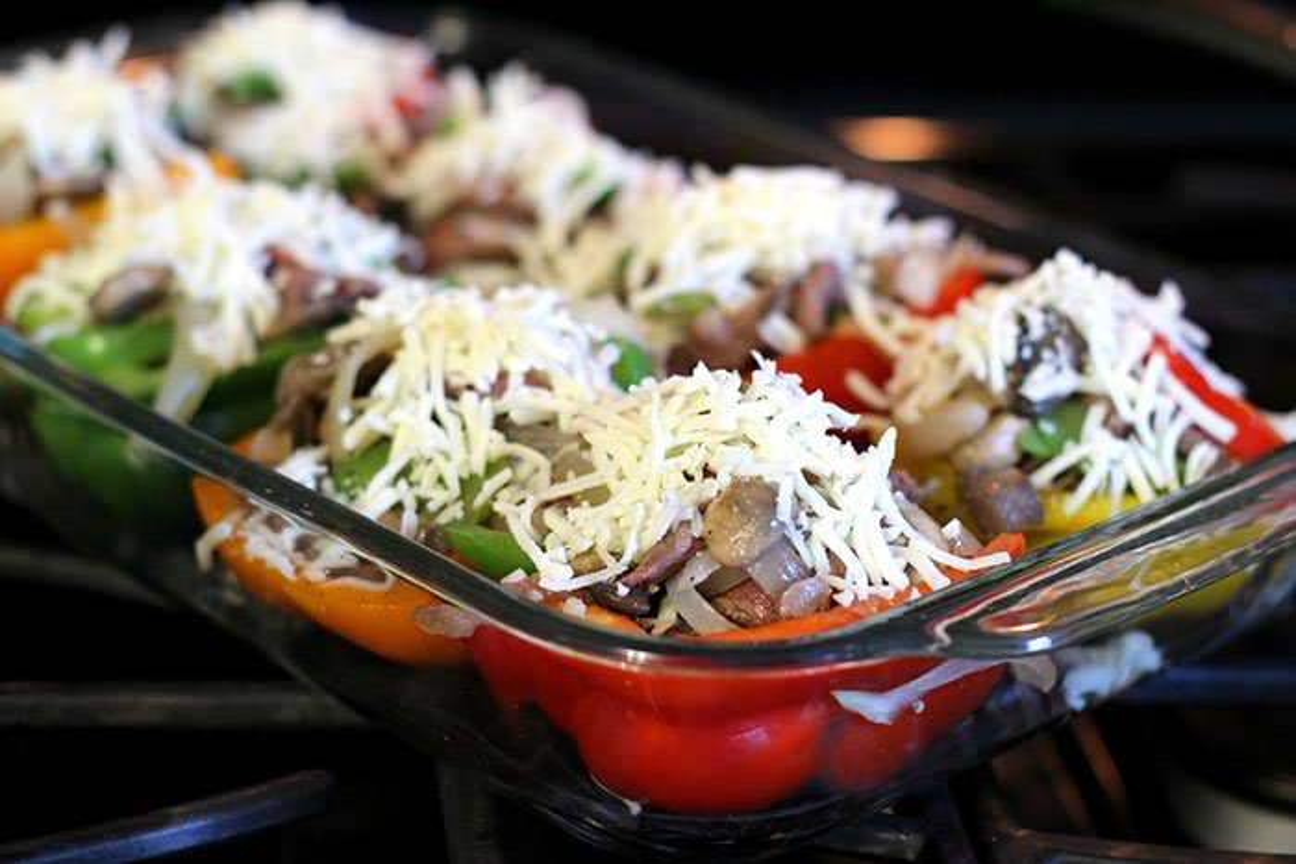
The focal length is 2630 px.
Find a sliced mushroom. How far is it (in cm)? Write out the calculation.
Pixel: (304, 394)
Edge pixels: (289, 439), (326, 348)
Size in pixels = √((326 − 289)² + (439 − 348)²) = 98 px
Real size ≈ 2.1 cm
Depth = focal length × real size ÷ size in pixels = 2630 × 2.1 ÷ 98 = 56.4 cm
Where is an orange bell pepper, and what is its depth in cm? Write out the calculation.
Pixel: (332, 598)
Edge pixels: (199, 513), (460, 661)
Size in pixels = √((460 − 199)² + (661 − 513)²) = 300 px
Real size ≈ 5.9 cm
Depth = focal length × real size ÷ size in pixels = 2630 × 5.9 ÷ 300 = 51.7 cm
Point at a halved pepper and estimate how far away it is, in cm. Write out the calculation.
Pixel: (730, 718)
Edge pixels: (497, 696), (969, 713)
Size in pixels = √((969 − 497)² + (713 − 696)²) = 472 px
Real size ≈ 8.6 cm
Depth = focal length × real size ÷ size in pixels = 2630 × 8.6 ÷ 472 = 47.9 cm
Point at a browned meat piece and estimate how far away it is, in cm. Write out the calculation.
Pixel: (310, 293)
Edge pixels: (271, 282), (374, 295)
Size in pixels = √((374 − 271)² + (295 − 282)²) = 104 px
Real size ≈ 2.5 cm
Depth = focal length × real size ÷ size in pixels = 2630 × 2.5 ÷ 104 = 63.2 cm
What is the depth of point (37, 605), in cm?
63.4
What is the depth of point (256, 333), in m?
0.617
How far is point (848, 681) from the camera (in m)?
0.470
